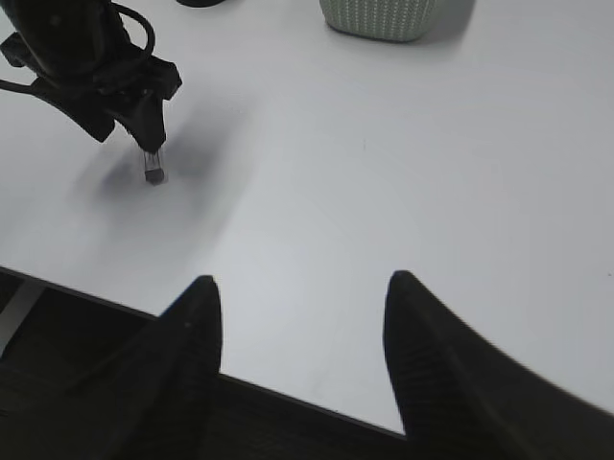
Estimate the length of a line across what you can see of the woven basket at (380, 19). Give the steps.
Real size: about 11.5 cm
Edges: (327, 21), (434, 21)
Size in the image = 434 - 327 = 107 px
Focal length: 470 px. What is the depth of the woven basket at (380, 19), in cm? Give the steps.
Depth = focal length * real size / size in the image = 470 * 11.5 / 107 = 50.5 cm
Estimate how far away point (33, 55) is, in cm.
29.2
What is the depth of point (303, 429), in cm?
99.9
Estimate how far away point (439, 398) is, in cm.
8.2
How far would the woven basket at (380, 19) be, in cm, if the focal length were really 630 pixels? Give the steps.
Depth = focal length * real size / size in the image = 630 * 11.5 / 107 = 67.7 cm
